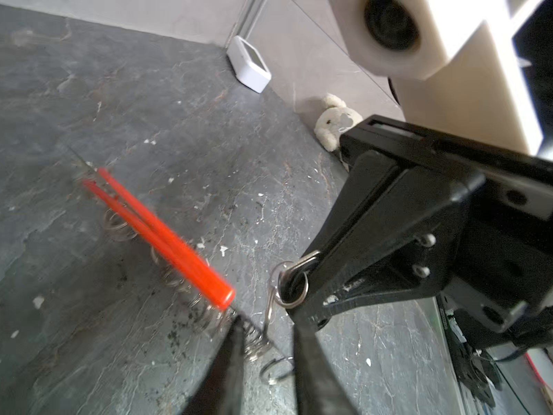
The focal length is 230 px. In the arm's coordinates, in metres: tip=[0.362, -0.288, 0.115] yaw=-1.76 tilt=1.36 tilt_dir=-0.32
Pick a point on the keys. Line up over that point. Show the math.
Keys: at (292, 284)
Spot straight below the gripper: (183, 390)
Error right in the picture ≈ 0.004 m
Error up in the picture ≈ 0.015 m
Picture right, in the arm's axes = (cos(yaw), sin(yaw)) = (cos(-1.76), sin(-1.76)) = (-0.188, -0.982)
Picture up, in the arm's axes = (-sin(yaw), cos(yaw)) = (0.982, -0.188)
Move = error right × picture right + error up × picture up = 0.004 × (-0.188, -0.982) + 0.015 × (0.982, -0.188) = (0.014, -0.007) m
New position = tip + move = (0.362, -0.288) + (0.014, -0.007) = (0.376, -0.295) m
Distance to move = √(0.014² + (-0.007)²) = 0.016 m
Already lined up (within 0.02 m)? 0.016 < 0.02, so yes
